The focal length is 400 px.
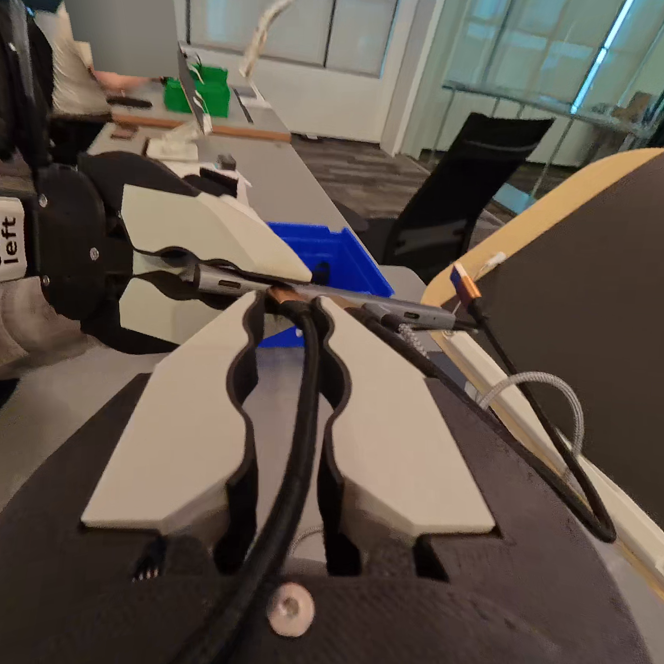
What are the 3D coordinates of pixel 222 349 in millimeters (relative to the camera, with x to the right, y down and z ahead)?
(-30, 5, 100)

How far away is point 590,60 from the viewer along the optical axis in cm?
538.0

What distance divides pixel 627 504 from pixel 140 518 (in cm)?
25.9

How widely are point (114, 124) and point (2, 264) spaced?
167.3 cm

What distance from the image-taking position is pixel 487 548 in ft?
0.21

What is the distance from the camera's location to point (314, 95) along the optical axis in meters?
4.76

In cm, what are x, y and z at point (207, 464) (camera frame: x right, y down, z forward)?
(-2.4, 2.4, 7.0)

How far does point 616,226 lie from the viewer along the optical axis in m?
0.34

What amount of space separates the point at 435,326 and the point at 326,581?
15.1cm

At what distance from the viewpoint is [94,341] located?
318 millimetres

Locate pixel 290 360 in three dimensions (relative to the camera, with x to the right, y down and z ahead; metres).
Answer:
(-0.064, 0.041, 0.534)

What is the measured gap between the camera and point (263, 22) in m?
2.03

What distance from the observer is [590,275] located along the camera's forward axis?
1.071 ft

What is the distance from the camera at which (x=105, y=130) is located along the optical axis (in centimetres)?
141.2

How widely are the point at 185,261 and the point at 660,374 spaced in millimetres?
291

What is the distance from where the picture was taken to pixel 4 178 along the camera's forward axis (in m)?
2.47

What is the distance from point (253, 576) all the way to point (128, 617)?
0.02 meters
